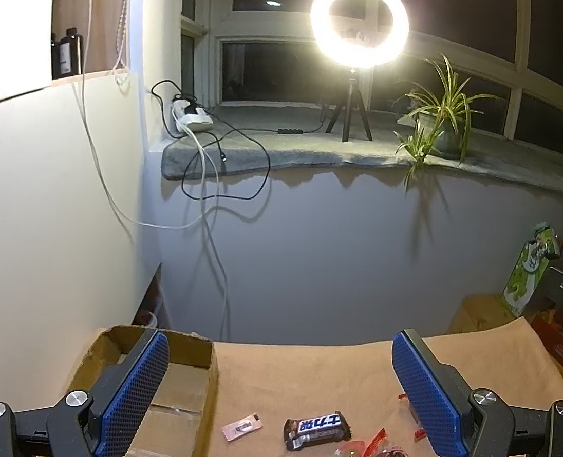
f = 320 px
* **distance camera to the small pink packet @ column 241, row 429:** 12.9 inches
* **the table @ column 338, row 368 distance from the potted plant @ column 440, row 121:** 23.9 inches
* **range the small pink packet @ column 241, row 429 to the dark chocolate bar @ column 317, row 430:** 3.6 inches
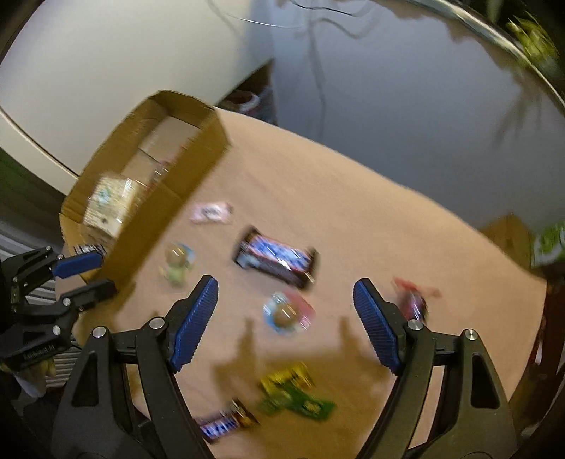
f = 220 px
* **distance camera to the chocolate bar @ column 275, row 260:** 7.8 inches
* **the chocolate bar @ column 275, row 260 distance from the surface at column 344, row 163:** 5.6 inches
* **range the surface at column 242, row 55 to the surface at column 393, row 114:** 17.8 inches
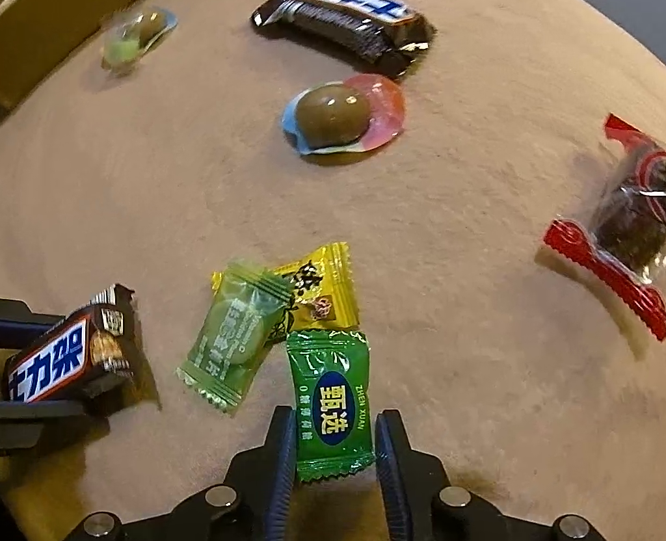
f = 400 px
* **distance camera to the yellow candy @ column 320, row 285:** 5.0 inches
* **the yellow candy @ column 320, row 285 distance from the surface at column 265, row 480:** 2.5 inches
* **range the dark green candy @ column 332, row 402 to the bench @ column 492, row 331:** 2.2 inches
